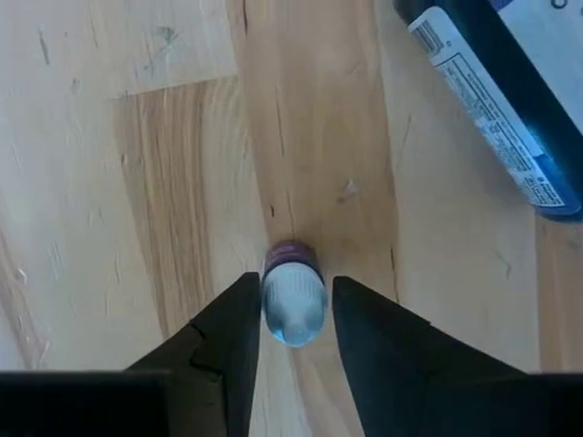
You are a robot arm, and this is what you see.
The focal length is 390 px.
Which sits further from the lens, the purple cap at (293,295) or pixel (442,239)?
pixel (442,239)
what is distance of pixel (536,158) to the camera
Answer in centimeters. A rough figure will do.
10
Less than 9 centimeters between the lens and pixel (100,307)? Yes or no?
no
